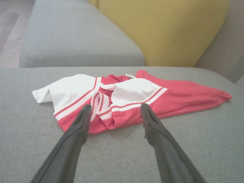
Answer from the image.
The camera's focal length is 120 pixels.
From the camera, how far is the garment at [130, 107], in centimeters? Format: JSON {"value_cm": 23.7}
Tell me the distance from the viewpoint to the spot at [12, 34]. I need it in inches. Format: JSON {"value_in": 45.7}
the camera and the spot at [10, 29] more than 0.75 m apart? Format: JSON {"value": true}
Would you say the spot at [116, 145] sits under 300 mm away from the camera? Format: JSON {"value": true}
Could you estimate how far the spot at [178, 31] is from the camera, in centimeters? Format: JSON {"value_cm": 55.9}
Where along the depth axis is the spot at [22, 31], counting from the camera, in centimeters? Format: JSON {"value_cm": 125.7}
